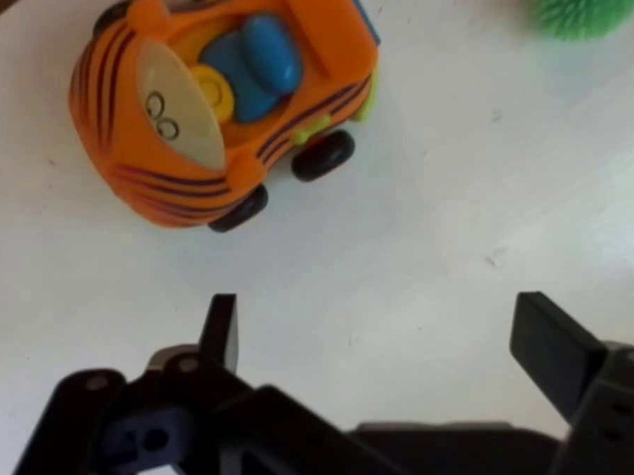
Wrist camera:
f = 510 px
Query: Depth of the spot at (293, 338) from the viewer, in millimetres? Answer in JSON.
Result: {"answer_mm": 254}
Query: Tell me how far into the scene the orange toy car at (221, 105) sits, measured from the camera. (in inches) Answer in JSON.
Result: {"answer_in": 7.1}
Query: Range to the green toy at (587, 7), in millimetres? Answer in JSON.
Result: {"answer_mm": 205}
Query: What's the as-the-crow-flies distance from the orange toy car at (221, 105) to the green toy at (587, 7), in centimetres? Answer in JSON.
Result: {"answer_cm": 14.5}
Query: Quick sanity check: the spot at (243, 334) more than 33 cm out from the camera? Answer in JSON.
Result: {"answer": false}
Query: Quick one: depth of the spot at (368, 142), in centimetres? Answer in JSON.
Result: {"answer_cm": 23.7}
